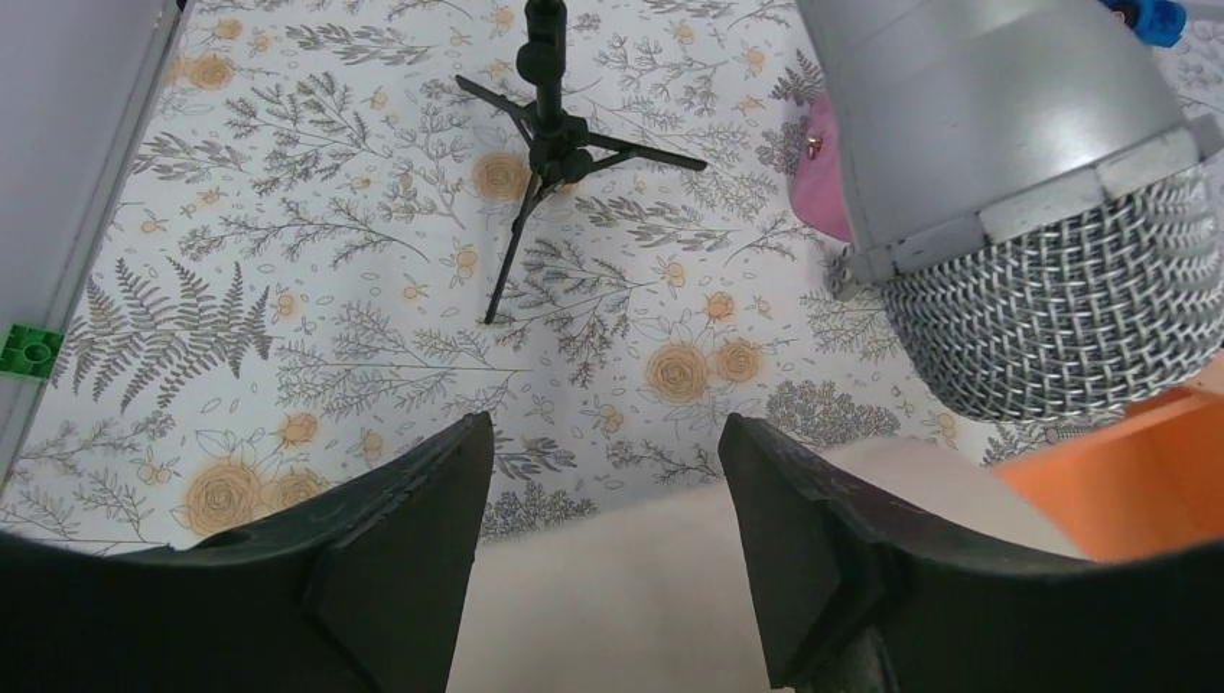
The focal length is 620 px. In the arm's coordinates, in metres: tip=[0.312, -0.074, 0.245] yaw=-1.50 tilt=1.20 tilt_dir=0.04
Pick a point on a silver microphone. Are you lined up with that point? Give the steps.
Silver microphone: at (1038, 251)
Spot straight below the gripper: (576, 508)
Offset right in the picture ~ 0.050 m
Offset up in the picture ~ 0.009 m
Picture right, in the arm's axes = (cos(yaw), sin(yaw)) = (cos(-1.50), sin(-1.50)) = (0.071, -0.997)
Picture up, in the arm's axes = (-sin(yaw), cos(yaw)) = (0.997, 0.071)
Move = offset right * picture right + offset up * picture up = 0.050 * (0.071, -0.997) + 0.009 * (0.997, 0.071) = (0.013, -0.049) m
New position = tip + move = (0.312, -0.074) + (0.013, -0.049) = (0.325, -0.123) m
Length of the move = sqrt(0.013**2 + (-0.049)**2) = 0.051 m
Lined up (within 0.02 m)? 0.051 >= 0.02, so no
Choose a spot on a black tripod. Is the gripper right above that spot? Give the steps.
Black tripod: at (554, 133)
Spot straight below the gripper: (576, 508)
Offset right in the picture ~ -0.020 m
Offset up in the picture ~ 0.205 m
Picture right, in the arm's axes = (cos(yaw), sin(yaw)) = (cos(-1.50), sin(-1.50)) = (0.071, -0.997)
Picture up, in the arm's axes = (-sin(yaw), cos(yaw)) = (0.997, 0.071)
Move = offset right * picture right + offset up * picture up = -0.020 * (0.071, -0.997) + 0.205 * (0.997, 0.071) = (0.203, 0.034) m
New position = tip + move = (0.312, -0.074) + (0.203, 0.034) = (0.515, -0.040) m
Length of the move = sqrt(0.203**2 + 0.034**2) = 0.206 m
Lined up (within 0.02 m)? 0.206 >= 0.02, so no
